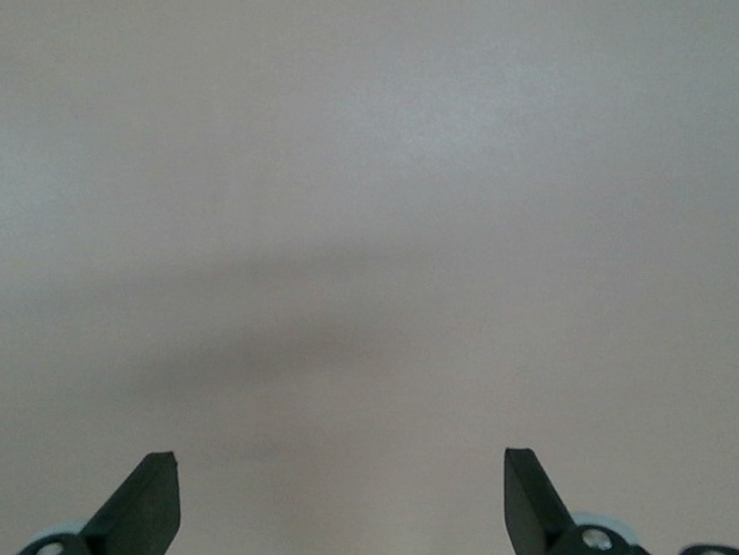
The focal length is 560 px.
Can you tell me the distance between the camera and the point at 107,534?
0.397 ft

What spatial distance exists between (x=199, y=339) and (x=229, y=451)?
14.1 centimetres

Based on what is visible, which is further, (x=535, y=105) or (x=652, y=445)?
(x=652, y=445)

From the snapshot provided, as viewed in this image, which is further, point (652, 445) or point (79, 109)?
point (652, 445)

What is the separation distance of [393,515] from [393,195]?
1.271ft

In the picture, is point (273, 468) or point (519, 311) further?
point (273, 468)

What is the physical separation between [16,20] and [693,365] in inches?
33.40

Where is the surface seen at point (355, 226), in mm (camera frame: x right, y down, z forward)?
(-16, -57, 618)

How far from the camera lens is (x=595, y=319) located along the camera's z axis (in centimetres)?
62.9

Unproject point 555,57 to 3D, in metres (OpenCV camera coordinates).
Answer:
(0.199, -0.235, 0.577)

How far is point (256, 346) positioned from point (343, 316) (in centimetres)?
10.8

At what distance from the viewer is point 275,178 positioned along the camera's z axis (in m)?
0.611

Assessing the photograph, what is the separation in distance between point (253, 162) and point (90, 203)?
0.191 m

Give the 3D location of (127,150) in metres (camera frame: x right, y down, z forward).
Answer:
(-0.267, -0.140, 0.609)

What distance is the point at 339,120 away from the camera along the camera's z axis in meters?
0.598

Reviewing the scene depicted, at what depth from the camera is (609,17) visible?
0.568 metres

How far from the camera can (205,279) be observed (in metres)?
0.633

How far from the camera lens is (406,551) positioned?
69.0cm

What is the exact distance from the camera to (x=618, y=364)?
2.090 feet

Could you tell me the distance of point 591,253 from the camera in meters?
0.615

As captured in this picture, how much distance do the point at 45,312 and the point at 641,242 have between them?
0.686 metres
